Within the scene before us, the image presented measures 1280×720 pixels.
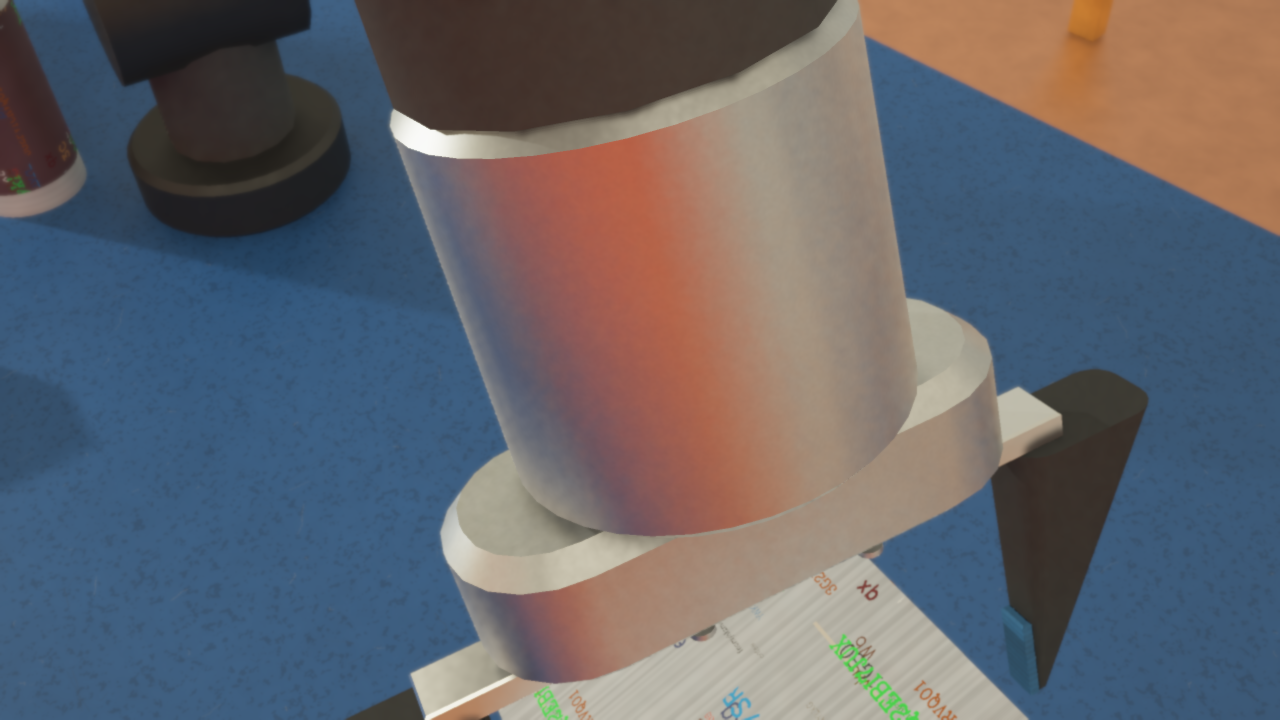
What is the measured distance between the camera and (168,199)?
0.669 meters

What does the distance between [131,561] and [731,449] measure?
16.72 inches

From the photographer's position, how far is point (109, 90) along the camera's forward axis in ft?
2.602

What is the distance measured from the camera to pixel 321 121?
698mm

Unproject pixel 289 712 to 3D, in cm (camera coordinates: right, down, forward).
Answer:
(-13.3, 13.4, 48.1)

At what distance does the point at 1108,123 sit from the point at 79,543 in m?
1.896

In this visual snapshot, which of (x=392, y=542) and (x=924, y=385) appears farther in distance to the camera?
(x=392, y=542)

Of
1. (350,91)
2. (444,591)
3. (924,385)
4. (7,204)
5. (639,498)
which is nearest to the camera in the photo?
(639,498)

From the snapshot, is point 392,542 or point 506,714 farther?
point 392,542

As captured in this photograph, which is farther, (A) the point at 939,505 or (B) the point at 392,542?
(B) the point at 392,542

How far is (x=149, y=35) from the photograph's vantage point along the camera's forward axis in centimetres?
59.9

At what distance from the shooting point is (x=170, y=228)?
0.693 m

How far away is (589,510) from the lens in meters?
0.196

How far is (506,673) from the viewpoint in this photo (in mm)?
222

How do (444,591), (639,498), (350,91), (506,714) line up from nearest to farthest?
(639,498), (506,714), (444,591), (350,91)

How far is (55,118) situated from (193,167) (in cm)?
9.1

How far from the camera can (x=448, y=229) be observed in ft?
0.591

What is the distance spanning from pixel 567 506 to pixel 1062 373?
44.3 centimetres

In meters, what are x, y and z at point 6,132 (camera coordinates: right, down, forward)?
(-0.336, -0.121, 0.670)

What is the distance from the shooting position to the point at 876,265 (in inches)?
7.38

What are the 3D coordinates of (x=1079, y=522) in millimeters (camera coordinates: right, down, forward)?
(90, 33, 259)

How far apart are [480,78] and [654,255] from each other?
0.032 metres
